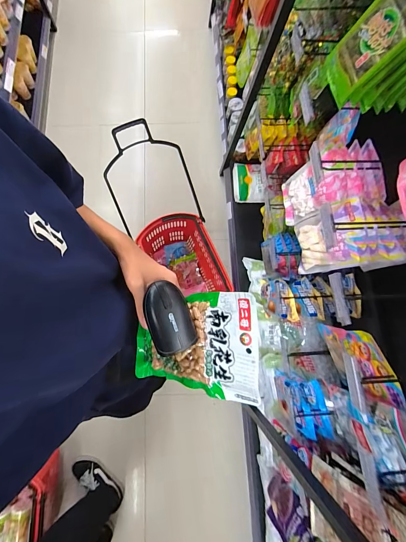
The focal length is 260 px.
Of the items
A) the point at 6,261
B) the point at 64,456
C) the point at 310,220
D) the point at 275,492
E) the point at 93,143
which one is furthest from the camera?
the point at 93,143

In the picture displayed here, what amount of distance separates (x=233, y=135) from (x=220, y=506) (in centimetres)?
178.5

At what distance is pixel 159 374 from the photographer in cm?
45.8

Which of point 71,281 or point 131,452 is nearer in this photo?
point 71,281

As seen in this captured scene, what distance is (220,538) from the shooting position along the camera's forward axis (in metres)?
1.369

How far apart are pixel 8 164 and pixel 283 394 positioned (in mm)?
1027

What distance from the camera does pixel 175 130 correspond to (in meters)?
1.583

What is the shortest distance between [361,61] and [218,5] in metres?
1.576

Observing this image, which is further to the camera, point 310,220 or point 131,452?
point 131,452

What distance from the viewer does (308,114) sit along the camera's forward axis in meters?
0.677

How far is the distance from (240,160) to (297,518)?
57.36 inches

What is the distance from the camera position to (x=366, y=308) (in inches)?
38.98

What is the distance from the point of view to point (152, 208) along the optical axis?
1.684 m

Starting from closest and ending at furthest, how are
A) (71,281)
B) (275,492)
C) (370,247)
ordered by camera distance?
1. (71,281)
2. (370,247)
3. (275,492)

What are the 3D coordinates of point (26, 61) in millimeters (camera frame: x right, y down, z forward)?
(-1075, -1280, 1298)

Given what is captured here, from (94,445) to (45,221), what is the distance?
1454 mm

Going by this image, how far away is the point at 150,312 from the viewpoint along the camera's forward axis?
380mm

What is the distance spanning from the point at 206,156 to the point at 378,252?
121.0 centimetres

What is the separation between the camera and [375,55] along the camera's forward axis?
51.5cm

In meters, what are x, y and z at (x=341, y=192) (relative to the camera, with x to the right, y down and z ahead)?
(0.348, -0.215, 0.716)

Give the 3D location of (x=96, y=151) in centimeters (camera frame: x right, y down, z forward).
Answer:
(-71.1, -80.5, 156.1)

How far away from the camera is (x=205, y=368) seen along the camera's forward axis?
16.00 inches

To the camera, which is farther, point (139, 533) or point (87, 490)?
point (139, 533)
